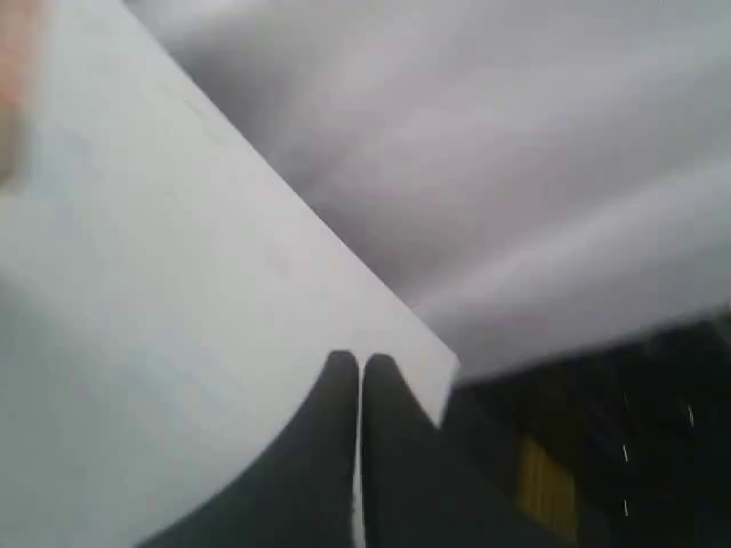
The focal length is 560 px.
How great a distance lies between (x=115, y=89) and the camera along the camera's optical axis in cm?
56.7

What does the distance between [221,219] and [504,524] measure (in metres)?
0.55

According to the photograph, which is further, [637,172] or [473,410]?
[473,410]

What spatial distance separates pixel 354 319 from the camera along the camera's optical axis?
0.64m

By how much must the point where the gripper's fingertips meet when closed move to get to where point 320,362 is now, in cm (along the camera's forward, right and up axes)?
(46.4, -4.5, -8.6)

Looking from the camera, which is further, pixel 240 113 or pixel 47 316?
pixel 240 113

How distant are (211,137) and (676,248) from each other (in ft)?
1.64

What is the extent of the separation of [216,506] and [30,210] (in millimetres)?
473

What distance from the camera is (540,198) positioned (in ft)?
1.99

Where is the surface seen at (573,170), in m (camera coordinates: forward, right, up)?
(0.572, 0.212, 0.080)

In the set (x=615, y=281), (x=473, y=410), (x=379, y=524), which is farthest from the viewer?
(x=473, y=410)

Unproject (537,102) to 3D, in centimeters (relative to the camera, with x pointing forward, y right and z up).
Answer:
(54.7, 16.8, 14.3)

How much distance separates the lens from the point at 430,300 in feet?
2.46

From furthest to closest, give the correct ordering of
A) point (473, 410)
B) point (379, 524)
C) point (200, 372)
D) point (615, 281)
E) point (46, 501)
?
point (473, 410) → point (615, 281) → point (200, 372) → point (46, 501) → point (379, 524)

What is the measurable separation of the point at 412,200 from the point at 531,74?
0.652 ft

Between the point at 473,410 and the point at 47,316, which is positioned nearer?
the point at 47,316

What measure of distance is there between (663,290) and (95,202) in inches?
22.68

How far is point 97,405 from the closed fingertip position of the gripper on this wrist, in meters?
0.38

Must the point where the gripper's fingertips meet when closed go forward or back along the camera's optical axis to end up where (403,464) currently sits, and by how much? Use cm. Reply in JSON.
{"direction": "back", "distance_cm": 4.3}

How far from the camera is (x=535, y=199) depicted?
23.98 inches

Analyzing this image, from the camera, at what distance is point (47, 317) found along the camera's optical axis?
43.3 centimetres

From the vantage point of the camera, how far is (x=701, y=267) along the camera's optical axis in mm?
575

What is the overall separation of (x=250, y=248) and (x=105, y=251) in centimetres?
14.6

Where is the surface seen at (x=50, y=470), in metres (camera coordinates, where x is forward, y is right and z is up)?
(0.392, -0.216, -0.153)

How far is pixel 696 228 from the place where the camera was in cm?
55.2

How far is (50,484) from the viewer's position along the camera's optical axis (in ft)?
1.27

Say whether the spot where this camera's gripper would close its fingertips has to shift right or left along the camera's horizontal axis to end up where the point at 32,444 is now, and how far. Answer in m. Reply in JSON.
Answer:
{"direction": "left", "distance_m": 0.228}
